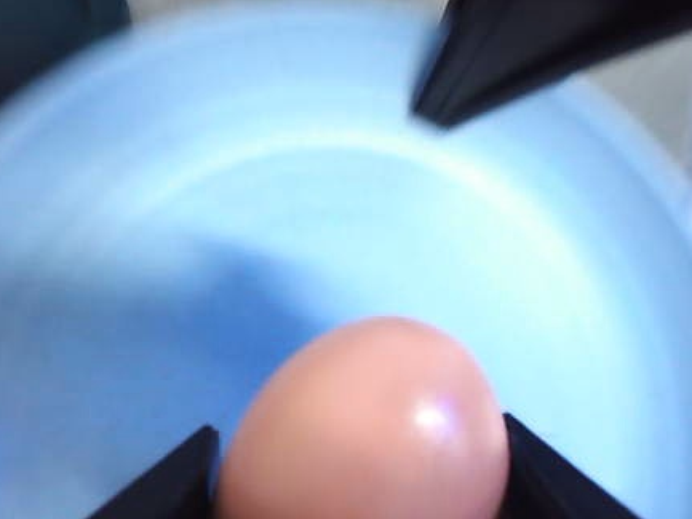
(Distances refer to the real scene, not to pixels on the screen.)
* **Euclidean distance the spot at x=403, y=379 to the spot at x=499, y=302:** 12 centimeters
* **depth reading for the spot at x=651, y=465:** 21 centimeters
* **the spot at x=403, y=379 z-depth:** 10 centimeters
* **the spot at x=475, y=29 camera range:** 14 centimeters
* **measured depth of the spot at x=499, y=302:** 21 centimeters
* **depth at the spot at x=403, y=208:** 21 centimeters
* **the spot at x=611, y=379 distance from lens:** 21 centimeters
